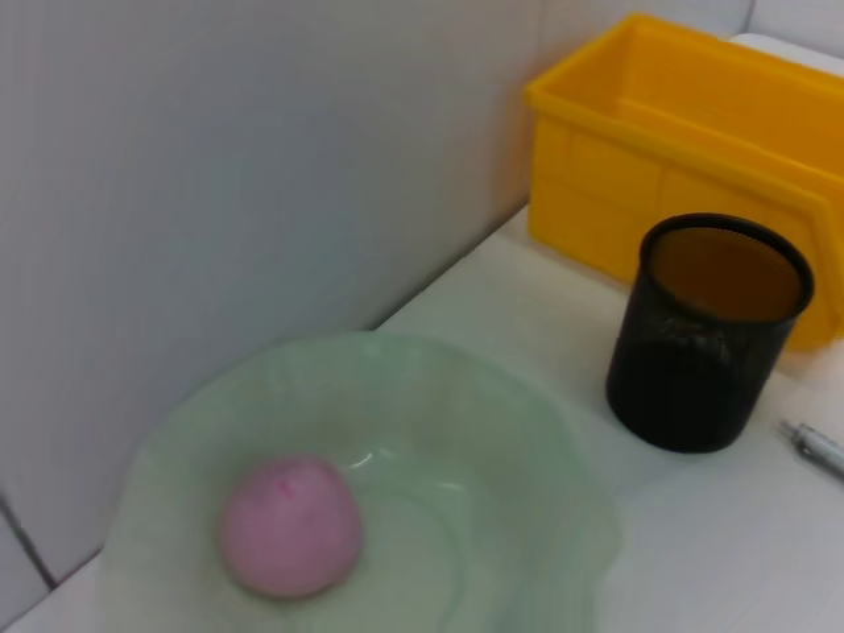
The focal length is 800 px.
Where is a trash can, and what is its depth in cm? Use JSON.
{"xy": [685, 172], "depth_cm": 45.5}
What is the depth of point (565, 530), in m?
0.364
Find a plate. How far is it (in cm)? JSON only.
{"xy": [500, 437], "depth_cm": 40.1}
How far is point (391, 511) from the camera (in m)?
0.410
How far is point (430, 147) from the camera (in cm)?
47.0
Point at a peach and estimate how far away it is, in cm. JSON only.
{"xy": [289, 526], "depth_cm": 35.2}
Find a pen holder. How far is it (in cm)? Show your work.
Pixel: (706, 343)
Endpoints: (639, 437), (751, 223)
Span in pixels = √((751 - 639)² + (437 - 223)²) = 242 px
Real span ≈ 12.8 cm
Distance from the camera = focal length · real span / span in pixels = 800 · 12.8 / 242 = 42.3 cm
